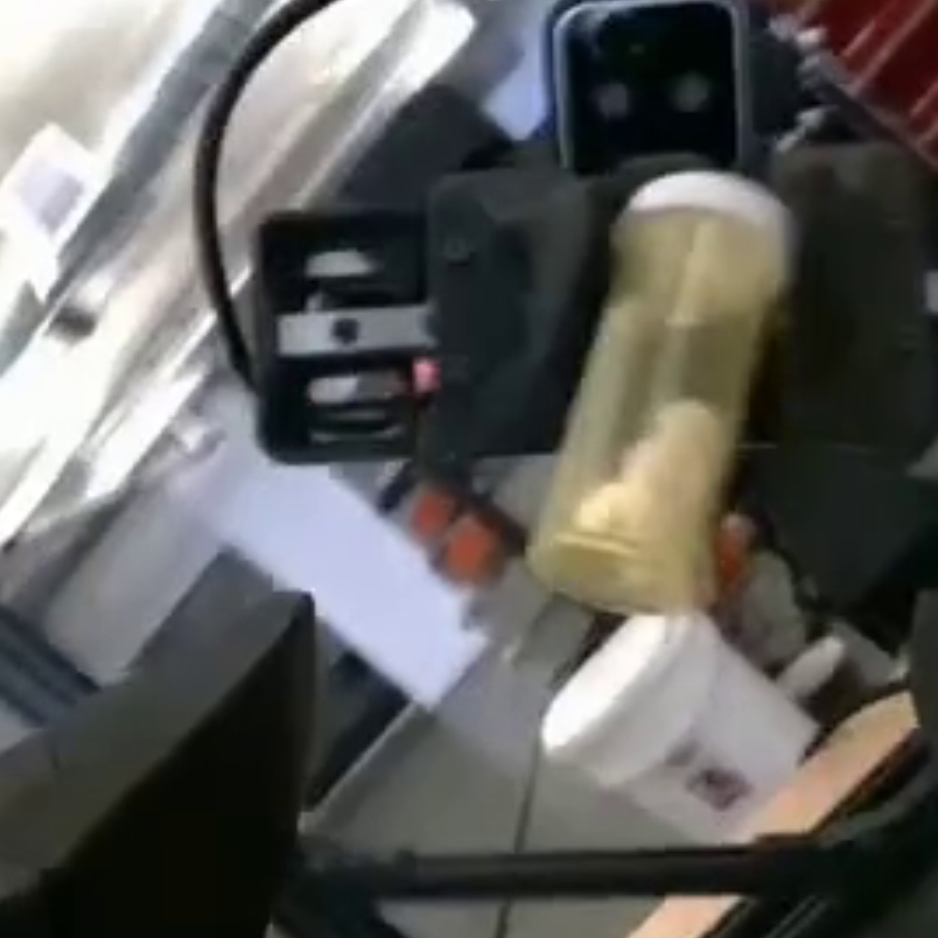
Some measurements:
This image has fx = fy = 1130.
depth to the white-capped yellowish bottle (centimetres): 17.4
width (the white-capped yellowish bottle) (centimetres): 2.5
length of the white-capped yellowish bottle (centimetres): 6.9
